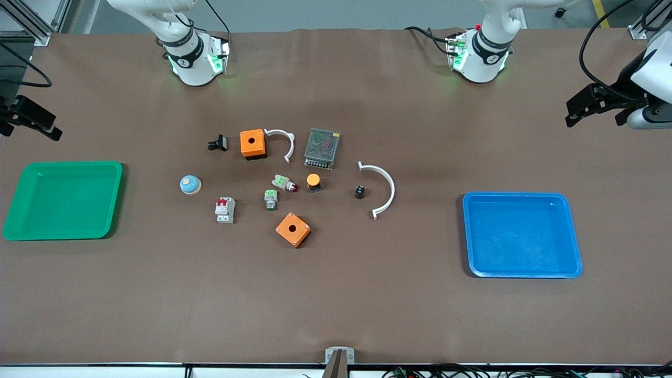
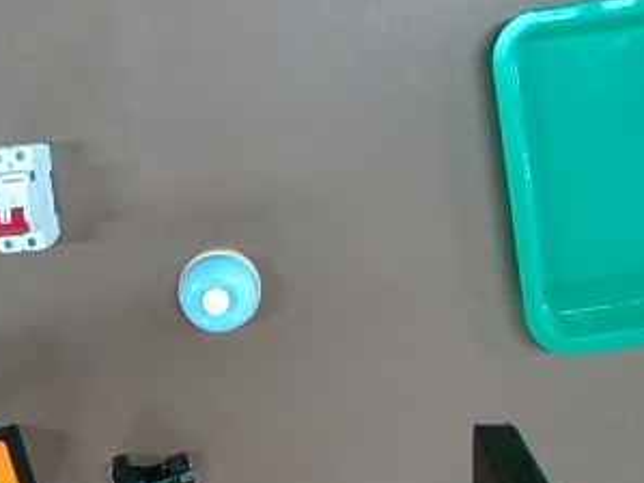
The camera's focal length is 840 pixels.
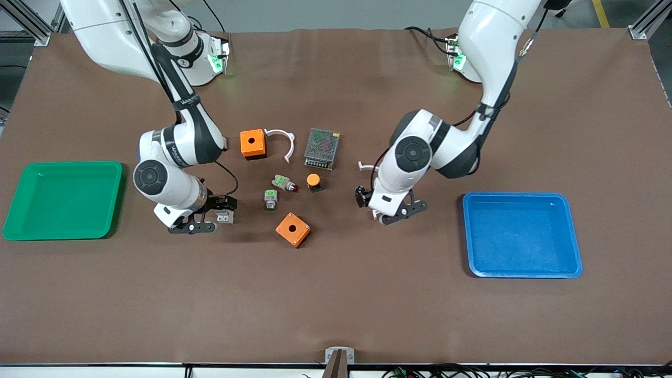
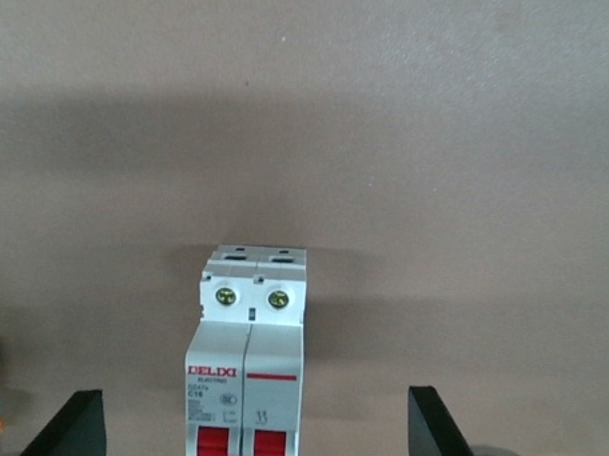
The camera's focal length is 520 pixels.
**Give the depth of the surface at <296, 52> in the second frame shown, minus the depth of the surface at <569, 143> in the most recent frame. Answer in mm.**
428mm

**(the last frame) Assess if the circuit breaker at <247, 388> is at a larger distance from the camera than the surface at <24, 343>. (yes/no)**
no

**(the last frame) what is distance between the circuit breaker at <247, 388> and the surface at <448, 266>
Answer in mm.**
about 103mm

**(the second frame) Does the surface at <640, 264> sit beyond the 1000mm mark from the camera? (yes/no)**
no

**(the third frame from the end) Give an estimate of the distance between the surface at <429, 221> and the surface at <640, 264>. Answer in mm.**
about 171mm

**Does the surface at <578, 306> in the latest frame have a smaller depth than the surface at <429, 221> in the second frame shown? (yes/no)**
yes

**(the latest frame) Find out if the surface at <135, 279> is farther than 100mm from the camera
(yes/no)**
yes

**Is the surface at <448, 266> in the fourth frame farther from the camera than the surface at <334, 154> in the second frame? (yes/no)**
no

